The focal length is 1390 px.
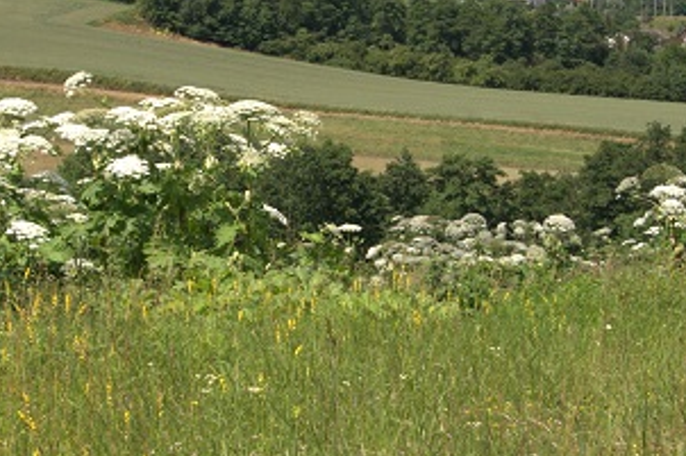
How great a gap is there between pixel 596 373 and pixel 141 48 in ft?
198

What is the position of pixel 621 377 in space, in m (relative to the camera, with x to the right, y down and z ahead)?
(1.15, 0.62, 5.85)

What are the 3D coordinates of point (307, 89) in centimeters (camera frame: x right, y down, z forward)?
(-141, -555, 5562)

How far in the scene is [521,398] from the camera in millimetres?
5760

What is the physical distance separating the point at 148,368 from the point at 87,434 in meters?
0.71

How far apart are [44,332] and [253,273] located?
1995 millimetres

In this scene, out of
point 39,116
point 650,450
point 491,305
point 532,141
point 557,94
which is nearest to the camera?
point 650,450

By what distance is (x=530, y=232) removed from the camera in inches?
399

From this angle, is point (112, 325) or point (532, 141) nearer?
point (112, 325)

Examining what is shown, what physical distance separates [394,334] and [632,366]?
4.06 feet

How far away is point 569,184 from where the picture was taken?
22569 mm

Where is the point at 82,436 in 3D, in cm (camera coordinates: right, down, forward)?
(-98, 78, 527)

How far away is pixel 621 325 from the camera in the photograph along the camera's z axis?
7310 mm

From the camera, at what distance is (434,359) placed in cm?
632

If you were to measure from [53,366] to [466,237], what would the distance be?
4101mm

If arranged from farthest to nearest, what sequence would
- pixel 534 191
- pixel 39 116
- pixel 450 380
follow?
pixel 534 191
pixel 39 116
pixel 450 380

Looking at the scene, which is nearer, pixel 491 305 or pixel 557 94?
pixel 491 305

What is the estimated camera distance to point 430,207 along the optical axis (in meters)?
20.7

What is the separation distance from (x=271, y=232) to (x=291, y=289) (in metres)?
2.33

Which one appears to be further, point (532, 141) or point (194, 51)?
point (194, 51)

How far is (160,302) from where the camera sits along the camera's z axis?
24.2 ft

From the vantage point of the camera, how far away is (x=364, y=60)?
70447 millimetres

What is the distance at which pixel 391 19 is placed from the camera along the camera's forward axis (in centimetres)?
7814
